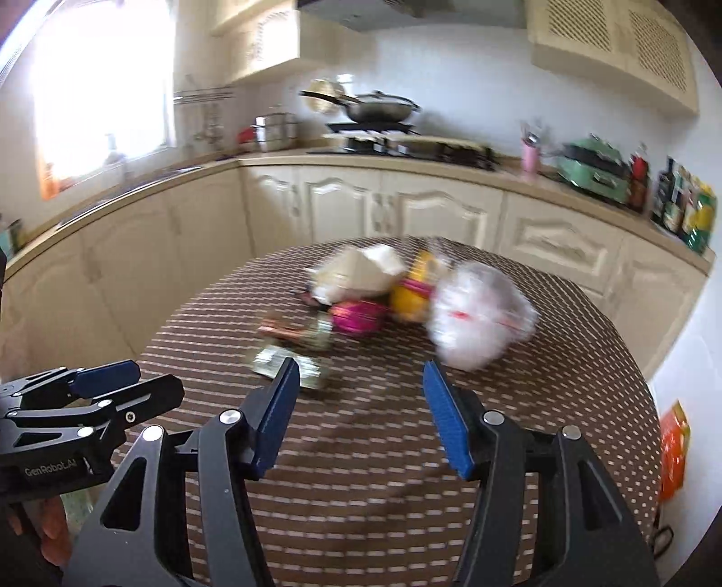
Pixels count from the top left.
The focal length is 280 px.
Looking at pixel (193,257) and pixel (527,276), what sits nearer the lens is pixel (527,276).
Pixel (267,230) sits 134.8cm from the camera.
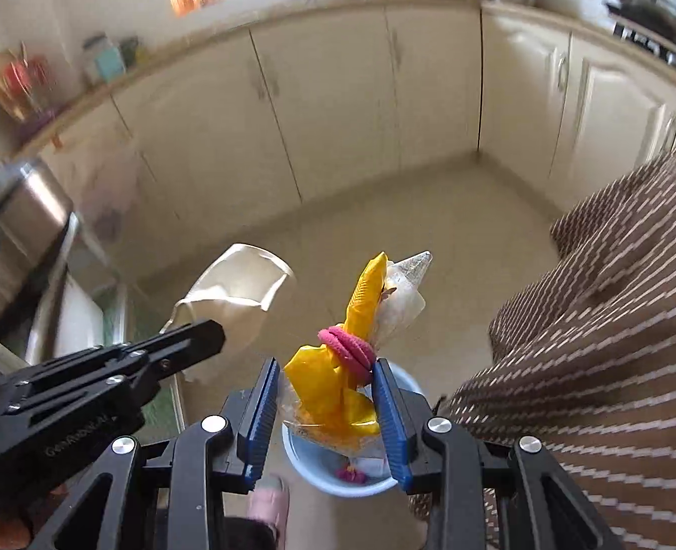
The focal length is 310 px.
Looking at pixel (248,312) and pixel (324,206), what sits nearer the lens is pixel (248,312).
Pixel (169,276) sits 109.4cm from the camera.
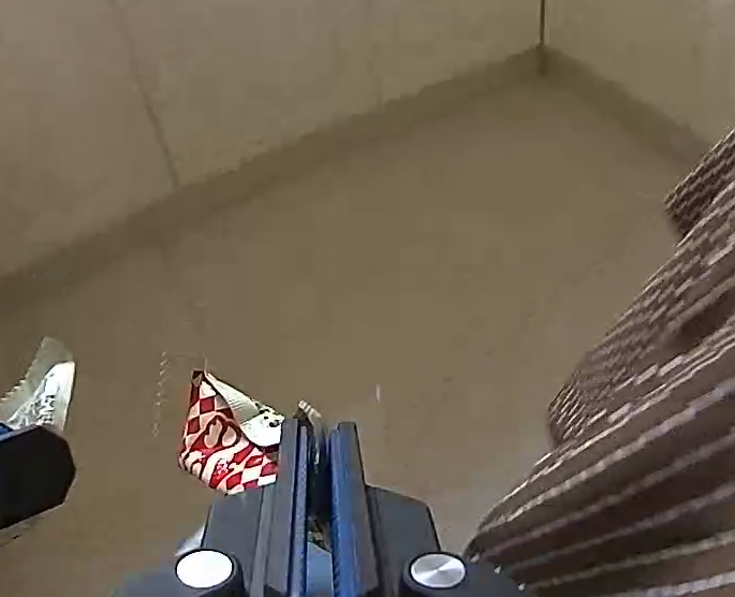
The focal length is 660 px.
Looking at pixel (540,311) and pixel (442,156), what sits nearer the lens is pixel (540,311).
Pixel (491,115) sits 135.5cm from the camera.
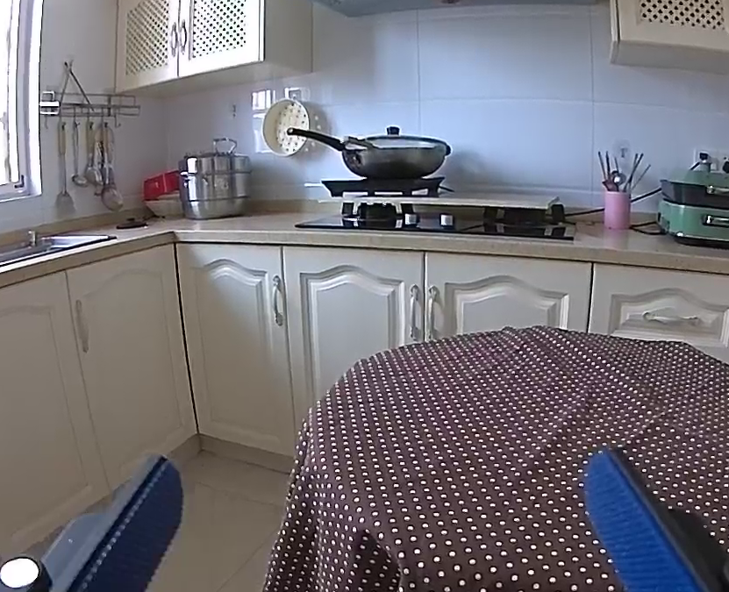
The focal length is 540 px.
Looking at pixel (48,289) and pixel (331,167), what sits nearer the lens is pixel (48,289).
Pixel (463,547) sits 35.1cm from the camera.
